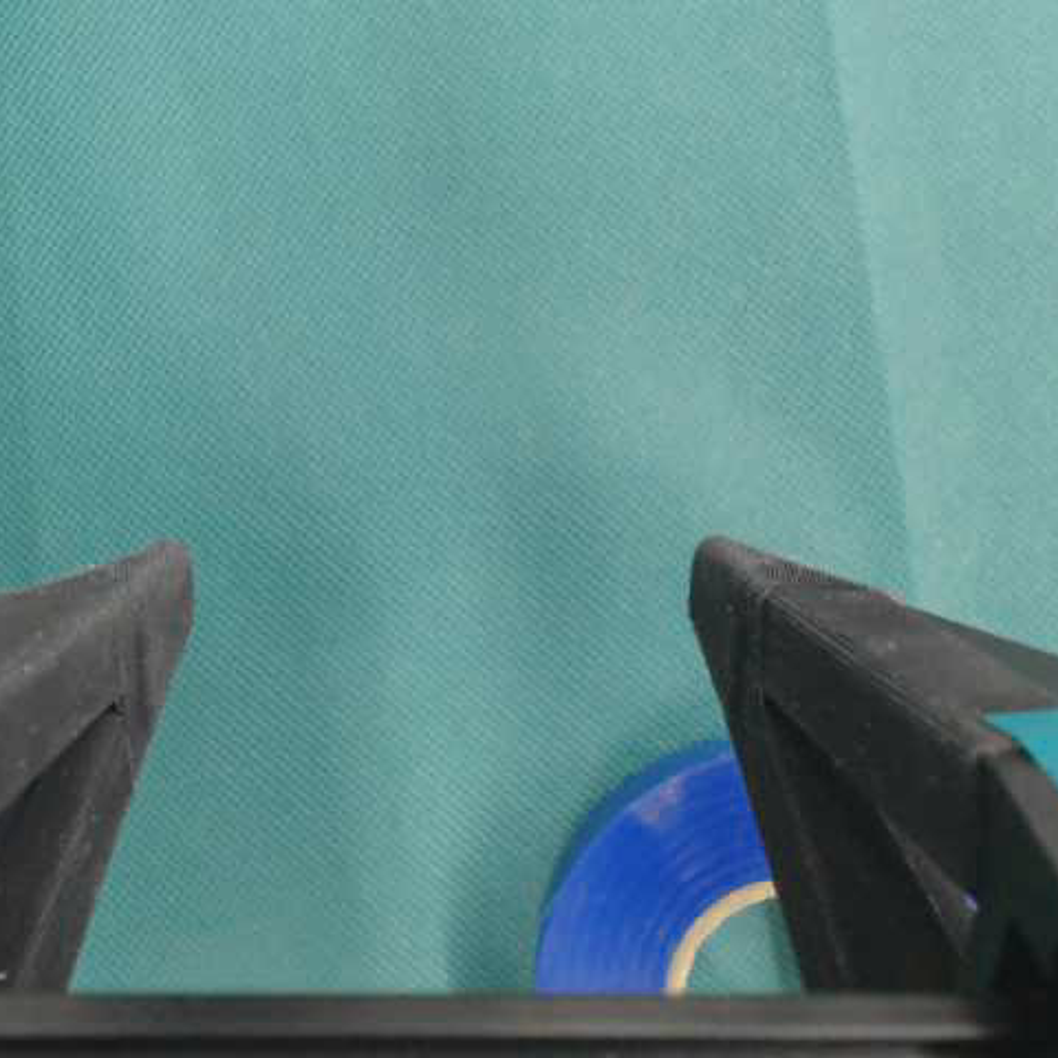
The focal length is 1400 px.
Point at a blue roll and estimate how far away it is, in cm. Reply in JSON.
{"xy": [664, 860], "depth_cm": 20.7}
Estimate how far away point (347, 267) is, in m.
0.231
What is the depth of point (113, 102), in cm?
23.4
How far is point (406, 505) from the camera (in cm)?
22.9
